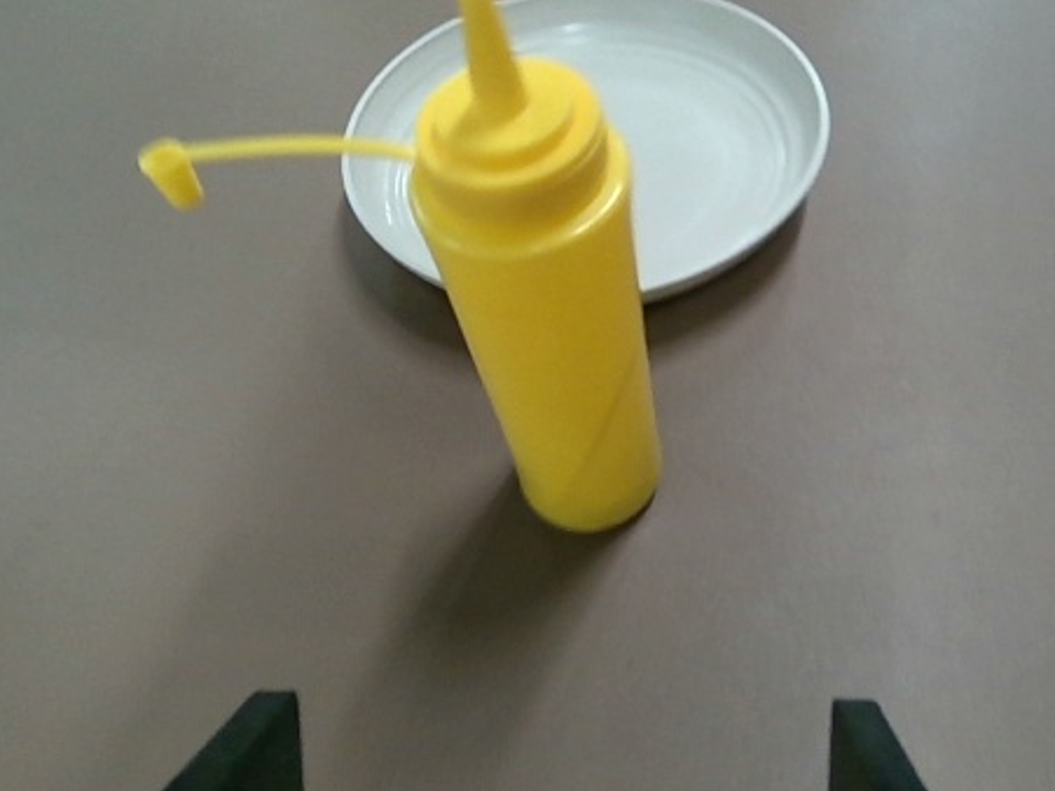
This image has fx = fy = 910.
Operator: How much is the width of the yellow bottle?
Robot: 4.1 cm
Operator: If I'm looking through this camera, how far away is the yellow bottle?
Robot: 17.2 cm
